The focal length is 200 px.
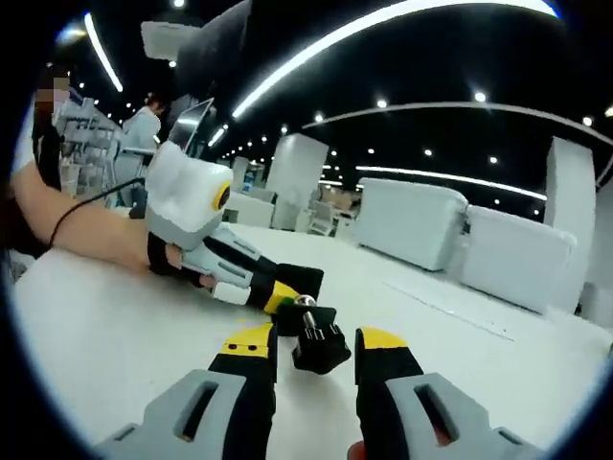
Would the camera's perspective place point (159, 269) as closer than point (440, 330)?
Yes

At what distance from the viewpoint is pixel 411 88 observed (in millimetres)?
2228

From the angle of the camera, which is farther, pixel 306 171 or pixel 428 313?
pixel 306 171

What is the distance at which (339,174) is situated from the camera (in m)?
5.252

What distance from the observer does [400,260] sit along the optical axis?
68.5 cm

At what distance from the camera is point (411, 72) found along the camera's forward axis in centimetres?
189.8

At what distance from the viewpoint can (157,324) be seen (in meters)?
0.113

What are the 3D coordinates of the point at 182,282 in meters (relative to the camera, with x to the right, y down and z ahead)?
(-0.158, 0.061, 0.192)

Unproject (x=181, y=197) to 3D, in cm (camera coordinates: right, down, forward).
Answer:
(-10.6, -2.5, 13.0)

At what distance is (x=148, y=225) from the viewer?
13.2 centimetres

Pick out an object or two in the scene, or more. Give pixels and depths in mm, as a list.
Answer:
- screw (305,302): 165 mm

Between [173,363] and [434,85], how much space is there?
10.836 feet

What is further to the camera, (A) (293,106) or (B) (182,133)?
(A) (293,106)

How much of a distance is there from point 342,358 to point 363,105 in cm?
390.3

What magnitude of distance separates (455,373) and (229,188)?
0.278m

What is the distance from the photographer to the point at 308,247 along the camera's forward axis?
55.2 centimetres

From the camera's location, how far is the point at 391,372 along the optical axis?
0.057 metres

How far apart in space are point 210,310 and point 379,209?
687 millimetres
